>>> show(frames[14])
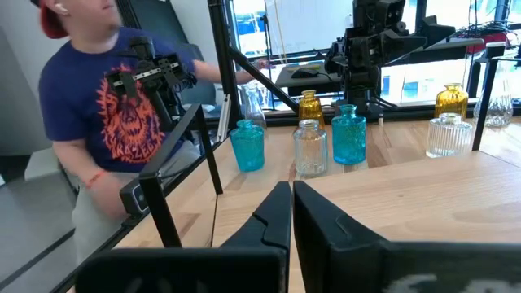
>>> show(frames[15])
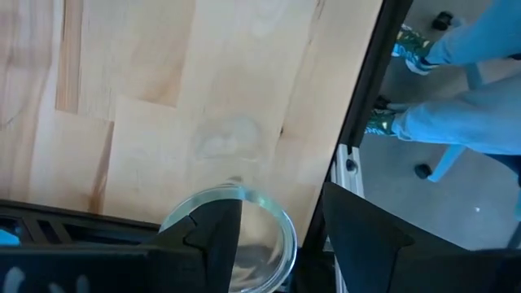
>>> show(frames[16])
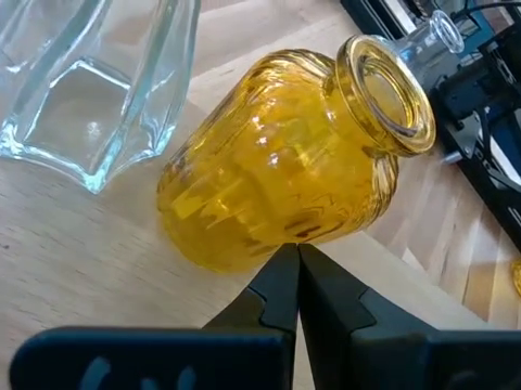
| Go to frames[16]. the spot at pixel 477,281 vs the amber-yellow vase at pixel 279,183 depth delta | 0.268m |
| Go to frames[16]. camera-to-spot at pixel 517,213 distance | 0.465m |
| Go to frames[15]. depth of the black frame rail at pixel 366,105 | 0.229m |
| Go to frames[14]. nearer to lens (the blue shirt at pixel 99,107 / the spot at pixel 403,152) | the spot at pixel 403,152 |
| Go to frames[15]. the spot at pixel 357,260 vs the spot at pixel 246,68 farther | the spot at pixel 246,68 |
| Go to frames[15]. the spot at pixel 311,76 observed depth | 0.217m |
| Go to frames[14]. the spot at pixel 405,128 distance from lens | 0.640m |
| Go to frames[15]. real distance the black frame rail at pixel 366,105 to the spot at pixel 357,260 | 0.179m |
